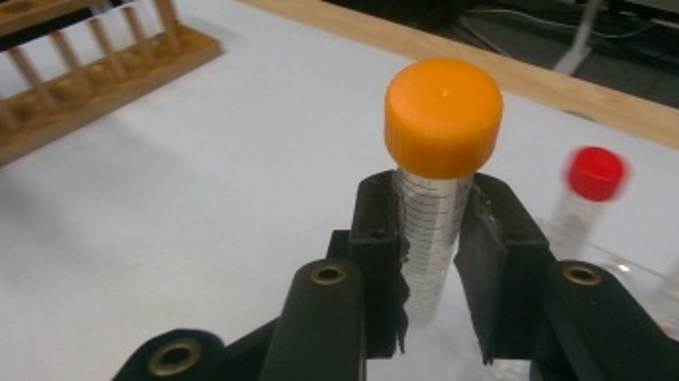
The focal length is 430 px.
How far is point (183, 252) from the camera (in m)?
0.28
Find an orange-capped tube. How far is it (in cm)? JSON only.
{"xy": [444, 103], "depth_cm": 5.9}
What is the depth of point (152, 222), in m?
0.30
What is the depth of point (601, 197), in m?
0.15
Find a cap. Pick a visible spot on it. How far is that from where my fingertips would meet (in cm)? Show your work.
Where the fingertips would meet: at (421, 218), depth: about 11.2 cm
Cap: at (597, 165), depth: about 15.4 cm
Forward = object depth - fingertip depth = 15.4 - 11.2 = 4.2 cm
Right of the fingertips: about 6.8 cm
Down from the fingertips: about -1.6 cm
Total distance = sqrt(forward^2 + right^2 + down^2) = sqrt(4.2^2 + 6.8^2 + (-1.6)^2) = 8.2 cm
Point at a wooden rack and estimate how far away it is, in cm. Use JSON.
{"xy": [28, 118], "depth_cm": 35.0}
